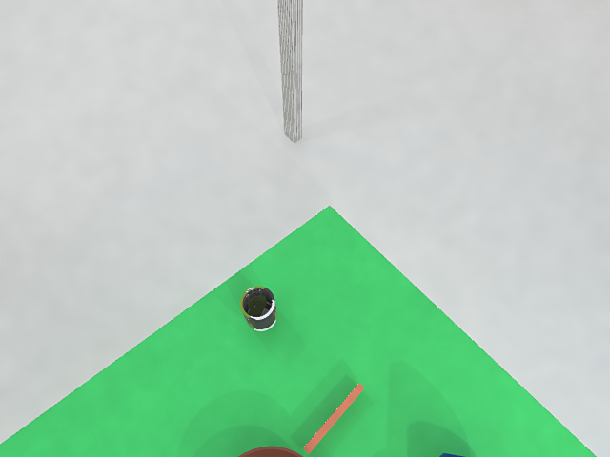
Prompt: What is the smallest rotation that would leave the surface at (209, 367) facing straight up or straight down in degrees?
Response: 0

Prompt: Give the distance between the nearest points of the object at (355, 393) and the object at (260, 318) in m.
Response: 0.136

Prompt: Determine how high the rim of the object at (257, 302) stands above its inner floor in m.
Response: 0.056

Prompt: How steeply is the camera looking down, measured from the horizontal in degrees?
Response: 60

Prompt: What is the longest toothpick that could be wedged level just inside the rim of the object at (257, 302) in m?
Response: 0.039

